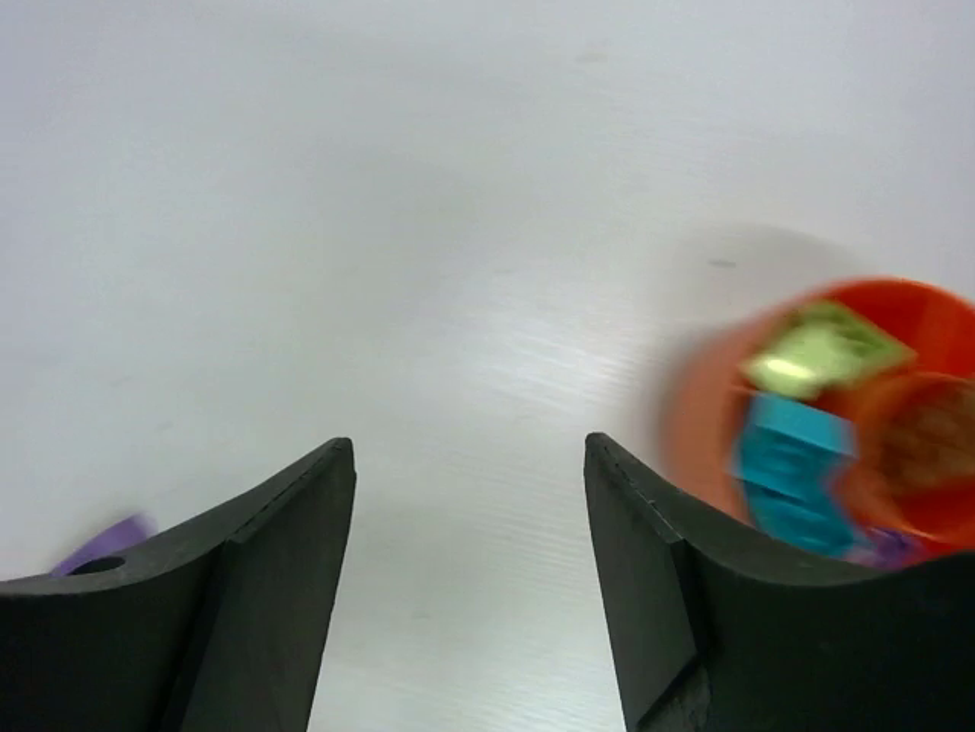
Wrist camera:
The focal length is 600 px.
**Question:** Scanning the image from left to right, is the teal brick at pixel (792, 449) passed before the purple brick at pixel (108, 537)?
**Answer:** no

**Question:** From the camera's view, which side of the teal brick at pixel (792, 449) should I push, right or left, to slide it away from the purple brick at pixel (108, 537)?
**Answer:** left

